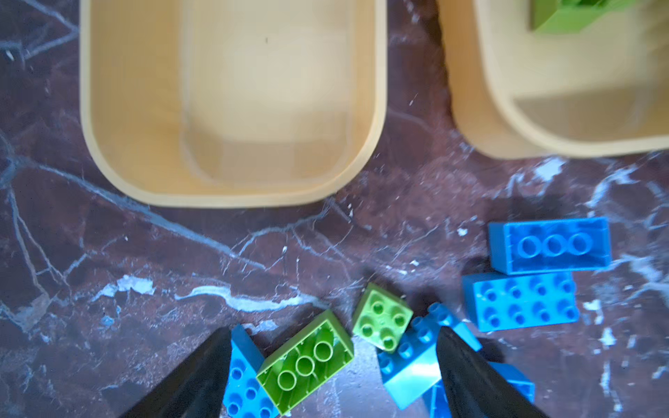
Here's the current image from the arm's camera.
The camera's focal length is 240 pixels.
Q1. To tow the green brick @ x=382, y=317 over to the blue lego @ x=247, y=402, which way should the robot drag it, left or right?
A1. left

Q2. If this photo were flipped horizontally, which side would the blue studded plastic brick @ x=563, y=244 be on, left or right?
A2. left

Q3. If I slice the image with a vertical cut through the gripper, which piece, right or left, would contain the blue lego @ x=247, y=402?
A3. left

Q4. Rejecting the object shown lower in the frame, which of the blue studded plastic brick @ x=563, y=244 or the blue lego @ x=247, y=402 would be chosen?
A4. the blue studded plastic brick

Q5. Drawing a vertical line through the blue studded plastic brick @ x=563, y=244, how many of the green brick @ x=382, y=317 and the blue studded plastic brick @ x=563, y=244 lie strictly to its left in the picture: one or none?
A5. one

